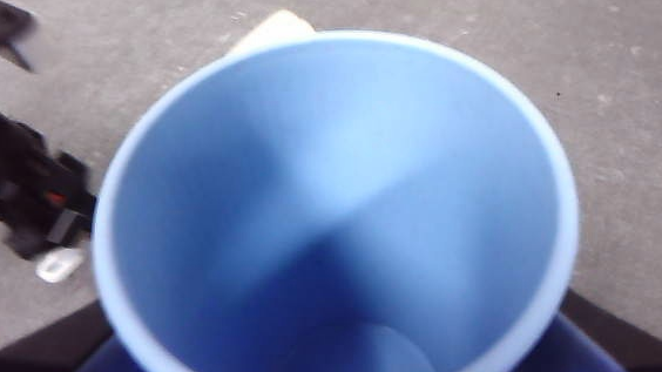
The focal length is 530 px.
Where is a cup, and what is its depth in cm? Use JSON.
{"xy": [338, 212], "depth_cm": 13.7}
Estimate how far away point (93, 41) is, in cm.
57.2
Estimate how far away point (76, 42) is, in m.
0.57
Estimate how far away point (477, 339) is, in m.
0.11
